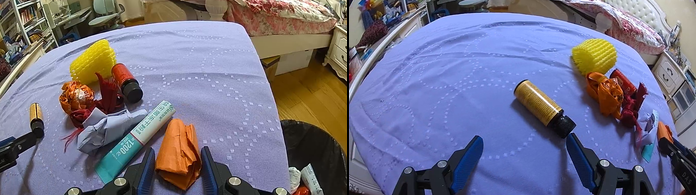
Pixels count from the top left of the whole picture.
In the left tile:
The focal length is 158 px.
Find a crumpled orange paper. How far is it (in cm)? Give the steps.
Position in the image: (180, 137)
Opposite edges: (171, 184), (192, 124)
Apparent size = sqrt((192 - 171)**2 + (184 - 124)**2) = 64 px
True size ~ 4.9 cm
Depth = focal length * true size / apparent size = 158 * 4.9 / 64 = 12.1 cm
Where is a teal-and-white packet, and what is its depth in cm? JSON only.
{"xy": [139, 137], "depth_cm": 13.0}
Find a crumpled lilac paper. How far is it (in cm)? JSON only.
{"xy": [106, 130], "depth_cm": 12.4}
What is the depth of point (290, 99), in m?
0.911
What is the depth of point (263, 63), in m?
0.864
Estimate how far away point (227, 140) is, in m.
0.128
